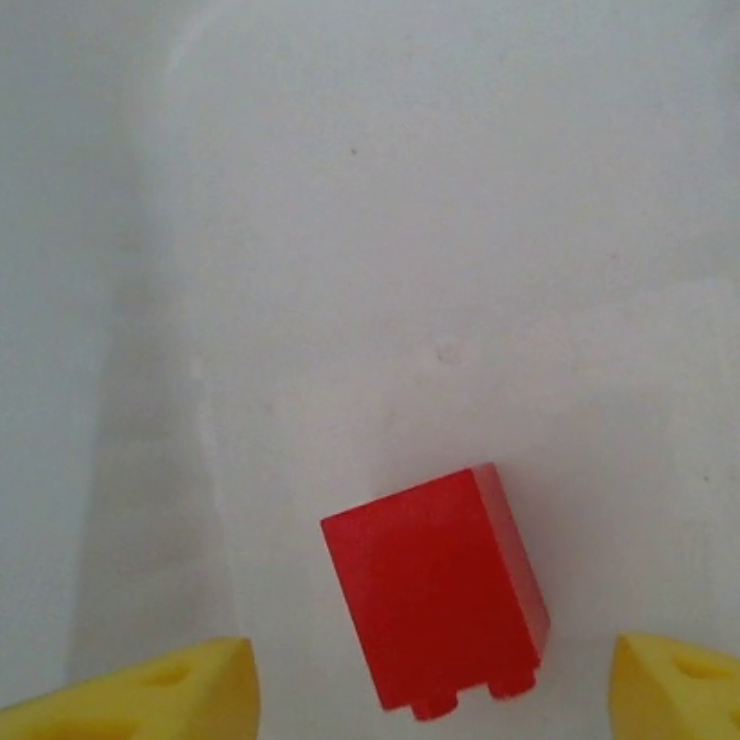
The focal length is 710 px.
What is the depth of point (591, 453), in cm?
15.7
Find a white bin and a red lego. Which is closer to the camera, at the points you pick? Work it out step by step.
White bin: pixel (67, 242), depth ≈ 15.7 cm
Red lego: pixel (432, 585), depth ≈ 13.0 cm
Compare the depths: 13.0 < 15.7
Closer to the camera: red lego
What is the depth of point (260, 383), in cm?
17.6
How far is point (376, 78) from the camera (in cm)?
17.2
